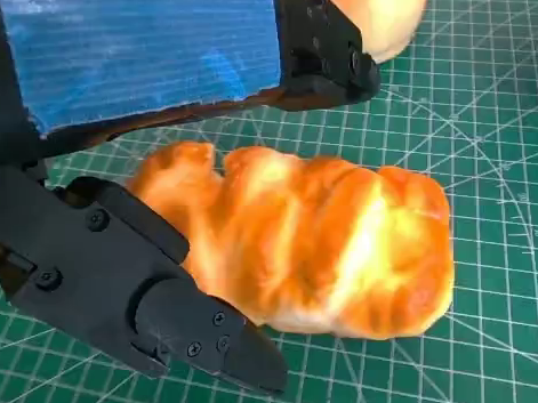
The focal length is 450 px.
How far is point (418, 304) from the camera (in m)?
0.126
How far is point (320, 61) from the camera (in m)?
0.111
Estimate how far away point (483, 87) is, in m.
0.212
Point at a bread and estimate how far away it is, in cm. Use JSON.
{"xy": [321, 243], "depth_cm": 13.1}
